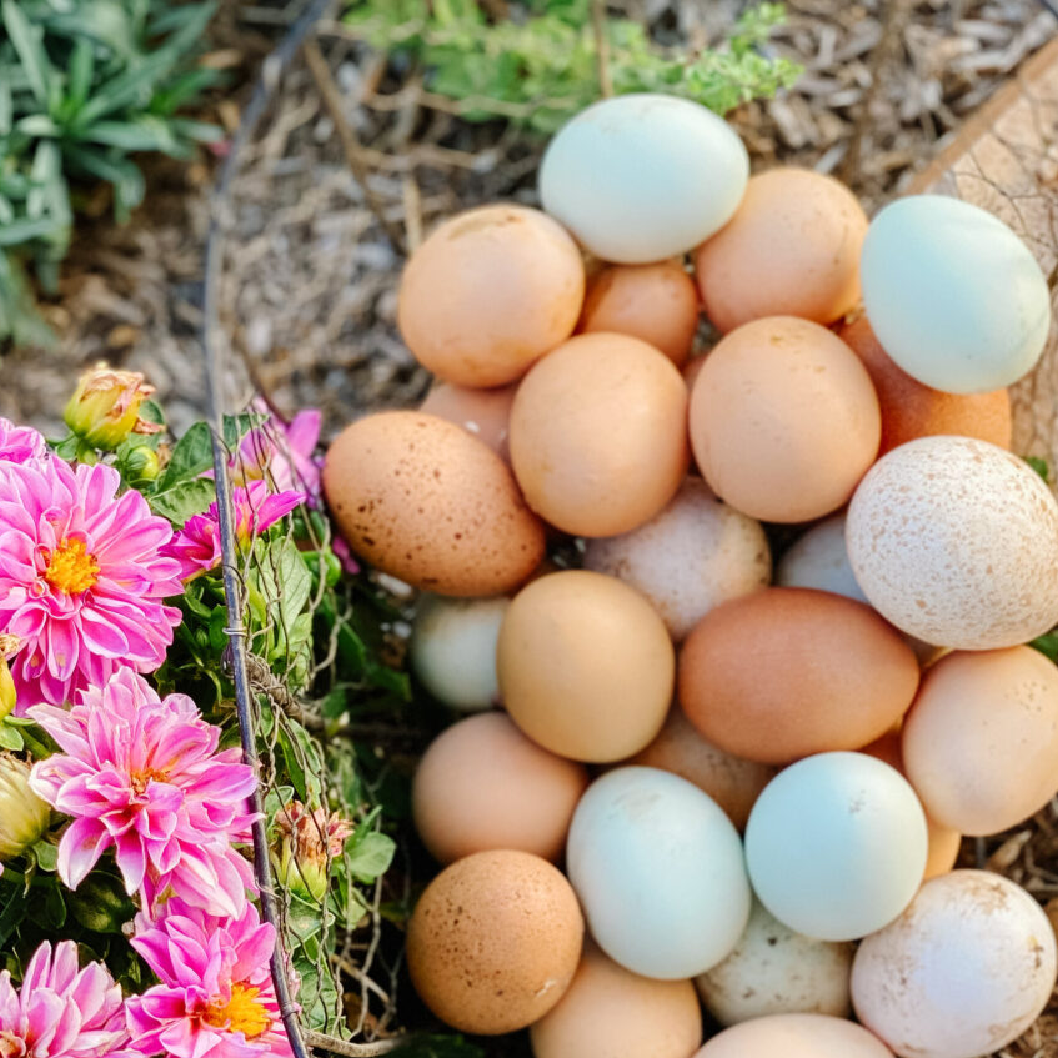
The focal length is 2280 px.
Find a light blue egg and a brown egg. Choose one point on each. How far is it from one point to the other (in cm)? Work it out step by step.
Light blue egg: at (657, 875), depth ≈ 54.7 cm
Brown egg: at (796, 676), depth ≈ 55.1 cm
Gap in the image plane ≈ 5.8 cm
Depth gap = 55.1 − 54.7 = 0.4 cm
Distance = √(gap in the image plane² + depth gap²) = √(5.8² + 0.4²) = 5.8 cm
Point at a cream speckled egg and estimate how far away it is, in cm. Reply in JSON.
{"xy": [961, 545], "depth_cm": 53.1}
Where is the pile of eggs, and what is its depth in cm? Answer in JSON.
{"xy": [726, 638], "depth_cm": 56.1}
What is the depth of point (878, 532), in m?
0.542
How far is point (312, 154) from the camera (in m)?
0.751
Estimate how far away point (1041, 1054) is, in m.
0.571
